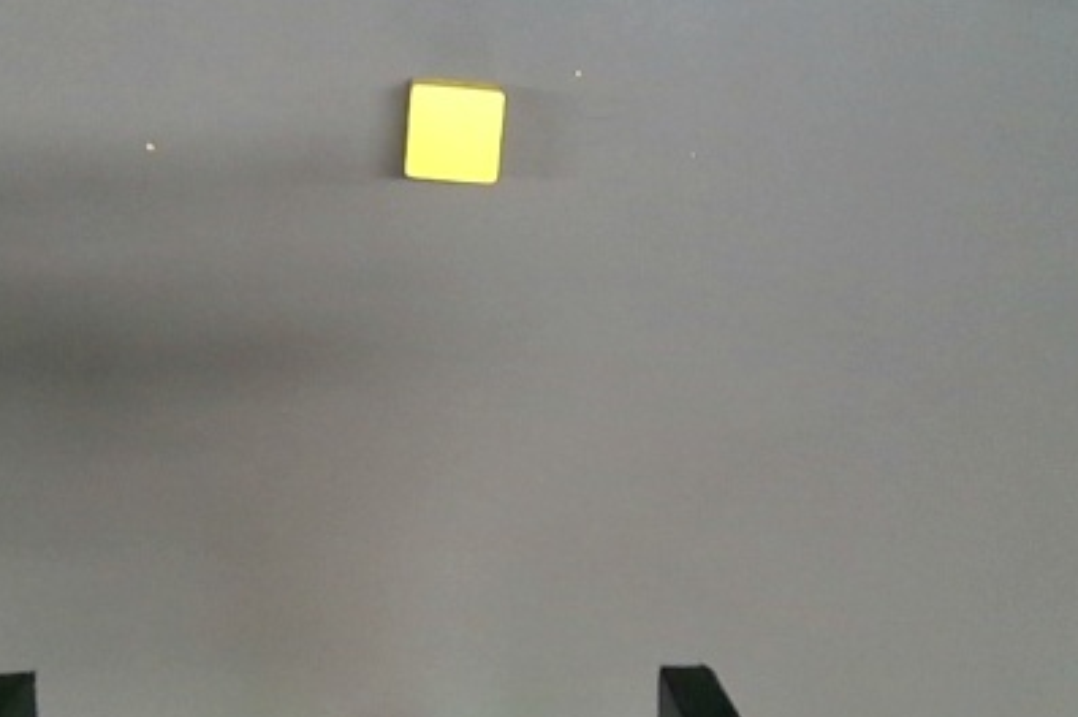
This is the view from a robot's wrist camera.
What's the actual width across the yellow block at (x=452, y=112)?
approx. 4.9 cm
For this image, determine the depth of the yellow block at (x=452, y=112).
approx. 56.1 cm
